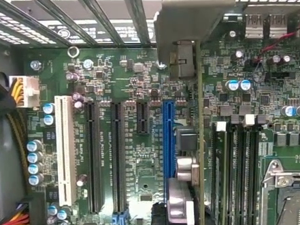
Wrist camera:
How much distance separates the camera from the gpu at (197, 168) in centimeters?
12.8 centimetres.
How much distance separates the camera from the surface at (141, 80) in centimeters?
21.5 centimetres.
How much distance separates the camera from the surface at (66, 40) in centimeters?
20.0 centimetres.
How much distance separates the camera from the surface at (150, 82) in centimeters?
21.6 centimetres.
